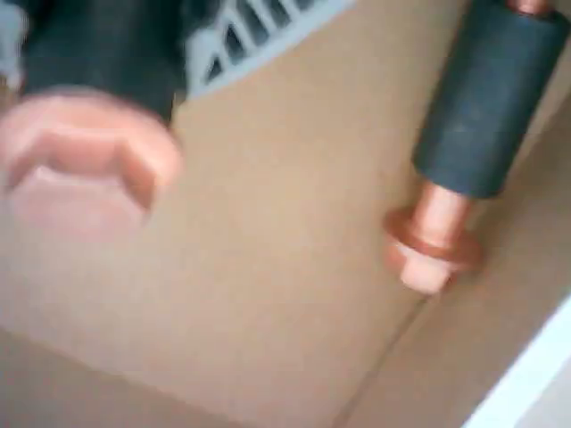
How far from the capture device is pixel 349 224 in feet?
0.518

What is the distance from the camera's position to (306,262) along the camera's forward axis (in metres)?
0.163

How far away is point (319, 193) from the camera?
154 millimetres

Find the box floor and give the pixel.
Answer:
[294, 268]

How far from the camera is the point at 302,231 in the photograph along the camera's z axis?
0.159 meters

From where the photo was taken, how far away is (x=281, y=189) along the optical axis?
0.506 ft
